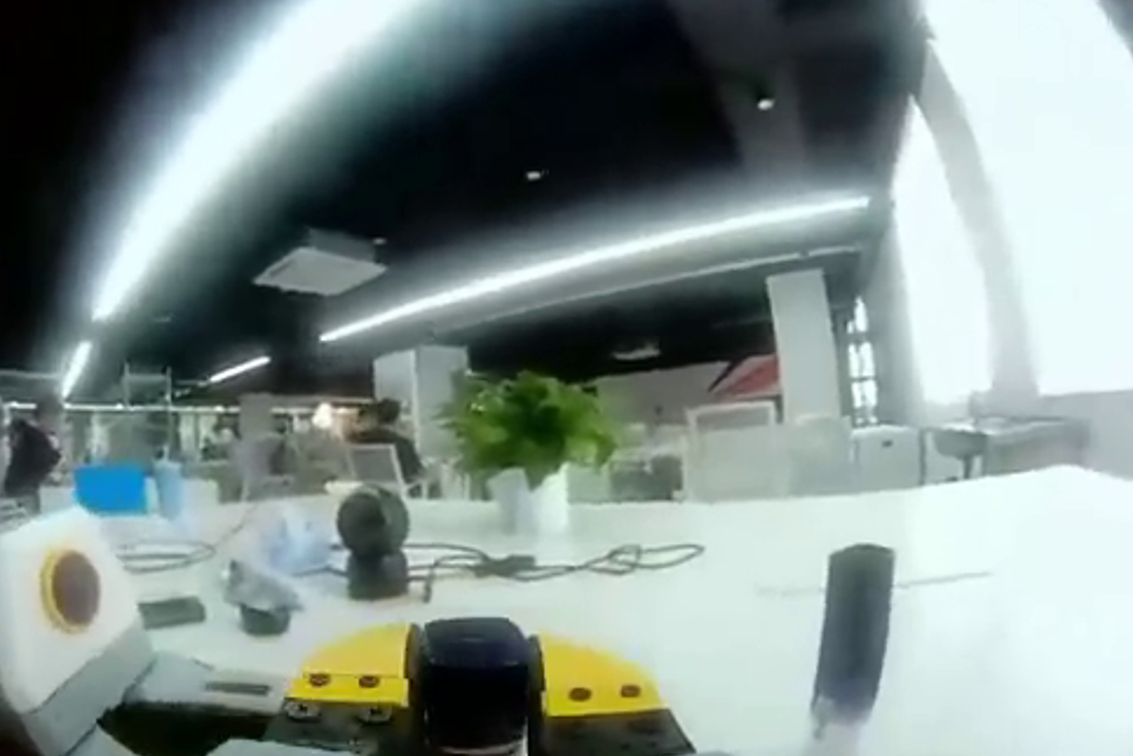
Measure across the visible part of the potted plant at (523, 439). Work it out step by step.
Physical span ≈ 24.6 cm
Opposite edges: (491, 492), (560, 382)
Span in pixels = √((560 − 491)² + (492 − 382)²) = 130 px
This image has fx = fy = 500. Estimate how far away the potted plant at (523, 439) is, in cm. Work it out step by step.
Depth = focal length × physical span ÷ span in pixels = 500 × 24.6 ÷ 130 = 94.6 cm
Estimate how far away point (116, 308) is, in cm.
389.7
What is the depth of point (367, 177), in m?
2.855
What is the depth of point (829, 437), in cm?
113.6
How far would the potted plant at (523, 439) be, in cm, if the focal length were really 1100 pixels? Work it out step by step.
Depth = focal length × physical span ÷ span in pixels = 1100 × 24.6 ÷ 130 = 208.2 cm
